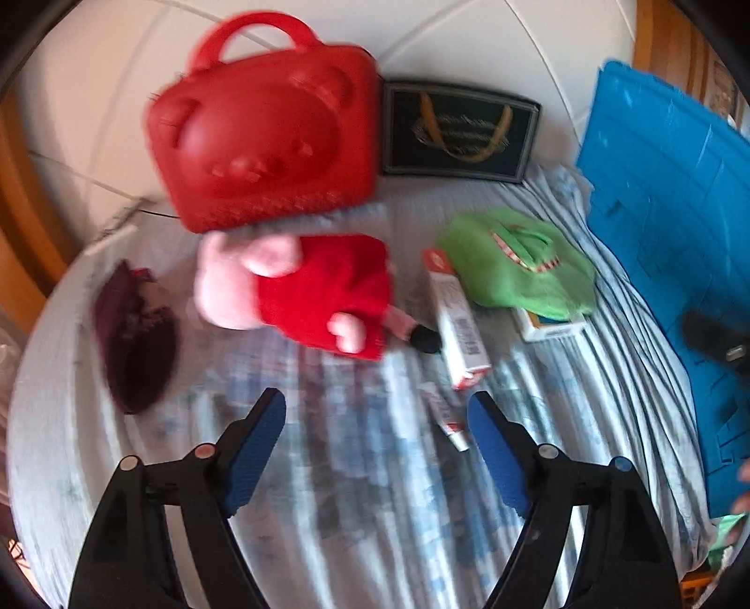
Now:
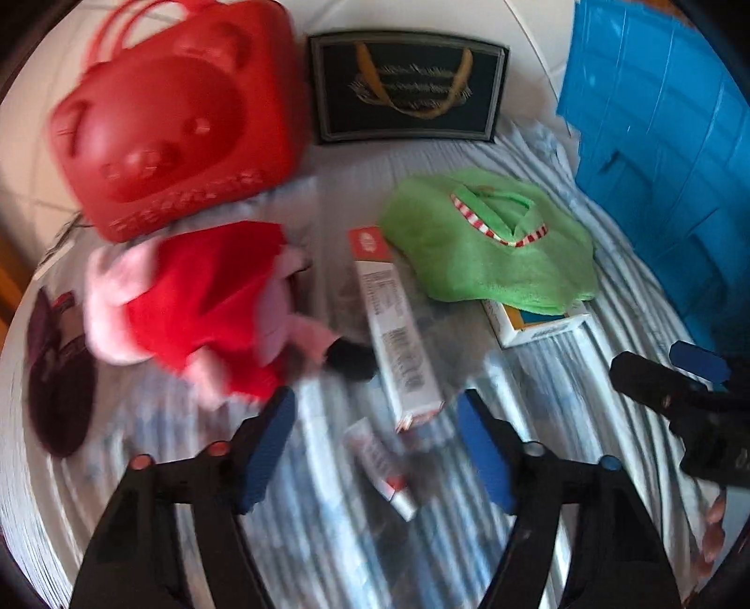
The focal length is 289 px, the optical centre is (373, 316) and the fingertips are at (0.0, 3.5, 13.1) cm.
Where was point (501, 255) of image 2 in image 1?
[525, 277]
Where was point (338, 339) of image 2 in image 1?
[419, 324]
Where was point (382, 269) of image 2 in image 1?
[448, 279]
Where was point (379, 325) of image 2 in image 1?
[448, 314]
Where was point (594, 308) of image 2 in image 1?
[591, 320]
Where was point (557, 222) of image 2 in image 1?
[568, 256]
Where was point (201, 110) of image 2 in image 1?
[306, 135]
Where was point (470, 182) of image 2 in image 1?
[504, 221]
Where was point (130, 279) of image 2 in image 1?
[277, 259]
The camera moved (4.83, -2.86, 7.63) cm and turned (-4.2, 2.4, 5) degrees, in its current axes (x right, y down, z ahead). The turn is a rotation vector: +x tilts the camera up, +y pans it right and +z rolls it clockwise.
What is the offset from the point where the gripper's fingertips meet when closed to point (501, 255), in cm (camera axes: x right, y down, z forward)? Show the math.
In image 1: (525, 277)
Lens distortion: too large to triangulate
Depth by eye: about 19.4 cm
Right of the camera: about 9.4 cm
Down from the camera: about -4.5 cm
From the fingertips = (right, down, depth) - fingertips = (9.4, -4.5, 19.4) - (0.0, 3.5, 13.1) = (9.4, -8.0, 6.3) cm
Between the fingers? no
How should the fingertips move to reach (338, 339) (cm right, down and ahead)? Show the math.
In image 1: (419, 324)
Lens distortion: small
Without the rotation = (419, 324) rotated by (4.2, -2.4, -5) degrees = (406, 299)
Disparity in x = 406 - 338 = 68 px
Pixels from centre = 406 - 373 = 33 px
Depth = (focal length * move right - pixels from centre * move ahead) / disparity = (289 * 4.83 - 33 * 7.63) / 68 = (1395.87 - 251.79) / 68 = 1144.08 / 68 = 16.8 cm
Right of the camera = (x - centre x) * depth / focal length = (338 - 373) * 16.8 / 289 = -2.0 cm
Down from the camera = (y - centre y) * depth / focal length = (339 - 316) * 16.8 / 289 = 1.3 cm
From the fingertips = (right, down, depth) - fingertips = (-2.0, 1.3, 16.8) - (0.0, 3.5, 13.1) = (-2.0, -2.2, 3.7) cm
Between the fingers? no
